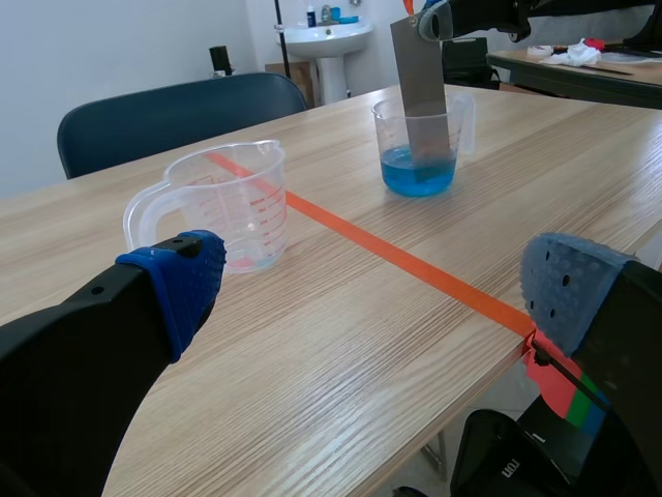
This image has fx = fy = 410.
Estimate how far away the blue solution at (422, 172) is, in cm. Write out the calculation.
Real size ≈ 7.4 cm
Edges: (382, 167), (452, 177)
Size in pixels = √((452 - 382)² + (177 - 167)²) = 71 px
Depth = focal length × real size / size in pixels = 410 × 7.4 / 71 = 42.7 cm
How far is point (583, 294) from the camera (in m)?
0.087
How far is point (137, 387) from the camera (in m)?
0.084
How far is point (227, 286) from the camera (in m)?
0.326
